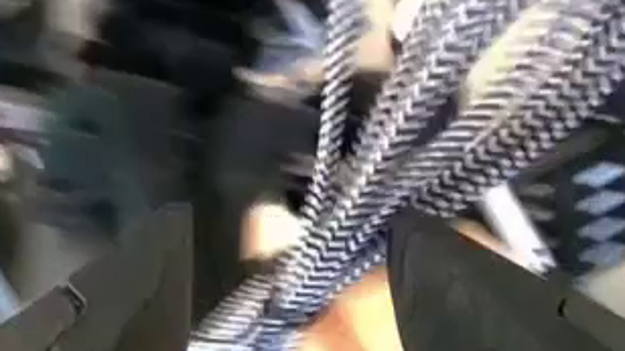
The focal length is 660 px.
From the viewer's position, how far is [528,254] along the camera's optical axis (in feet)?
2.348

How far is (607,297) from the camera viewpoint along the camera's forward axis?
1.736m

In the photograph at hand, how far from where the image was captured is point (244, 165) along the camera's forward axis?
0.593 ft

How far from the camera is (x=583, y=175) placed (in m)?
0.826

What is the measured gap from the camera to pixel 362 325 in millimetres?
707

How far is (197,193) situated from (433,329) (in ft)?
0.320

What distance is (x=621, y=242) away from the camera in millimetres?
899

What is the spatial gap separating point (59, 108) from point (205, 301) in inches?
2.44

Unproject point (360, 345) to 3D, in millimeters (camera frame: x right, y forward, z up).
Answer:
(45, 685, -171)

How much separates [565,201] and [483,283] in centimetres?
80.6

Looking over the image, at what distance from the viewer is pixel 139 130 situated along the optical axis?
16.4cm

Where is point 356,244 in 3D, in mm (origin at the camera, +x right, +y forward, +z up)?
(7, 119, -12)

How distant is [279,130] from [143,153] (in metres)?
0.042

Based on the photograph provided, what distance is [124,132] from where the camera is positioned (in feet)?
0.533

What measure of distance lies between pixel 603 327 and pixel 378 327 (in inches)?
25.28

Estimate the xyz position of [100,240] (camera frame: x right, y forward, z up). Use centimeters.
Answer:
(-5.9, 17.9, -1.8)

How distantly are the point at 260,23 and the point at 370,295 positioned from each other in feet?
1.881

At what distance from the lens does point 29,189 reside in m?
0.175
